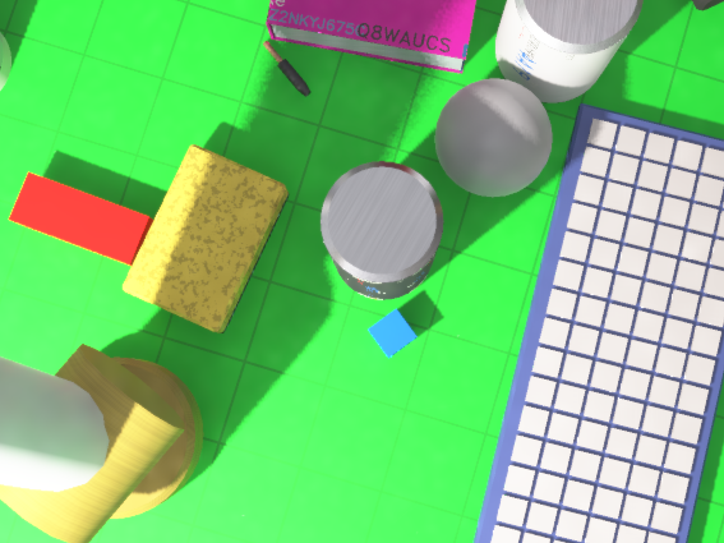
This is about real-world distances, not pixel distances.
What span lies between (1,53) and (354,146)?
232mm

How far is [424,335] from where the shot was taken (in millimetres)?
667

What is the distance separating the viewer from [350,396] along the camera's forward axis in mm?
664

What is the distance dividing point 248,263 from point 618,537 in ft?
0.939

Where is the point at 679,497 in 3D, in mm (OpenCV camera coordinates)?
(199, 141, 634)

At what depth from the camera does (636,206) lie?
2.150 ft

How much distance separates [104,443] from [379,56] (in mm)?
310

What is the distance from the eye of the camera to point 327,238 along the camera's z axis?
1.817 feet

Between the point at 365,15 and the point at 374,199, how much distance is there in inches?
6.40

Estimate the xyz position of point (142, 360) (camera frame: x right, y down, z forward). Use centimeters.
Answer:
(-13.5, 5.5, 64.5)

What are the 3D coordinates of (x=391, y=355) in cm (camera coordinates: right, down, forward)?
(1.9, 5.3, 64.8)

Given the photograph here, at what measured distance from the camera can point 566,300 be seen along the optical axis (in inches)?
25.58

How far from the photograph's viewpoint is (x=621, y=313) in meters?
0.648

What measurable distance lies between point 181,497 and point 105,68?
28.4 cm

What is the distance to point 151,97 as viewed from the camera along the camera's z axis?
68.9 cm

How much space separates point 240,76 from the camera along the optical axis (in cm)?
68.9

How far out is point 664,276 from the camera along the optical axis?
0.650 m
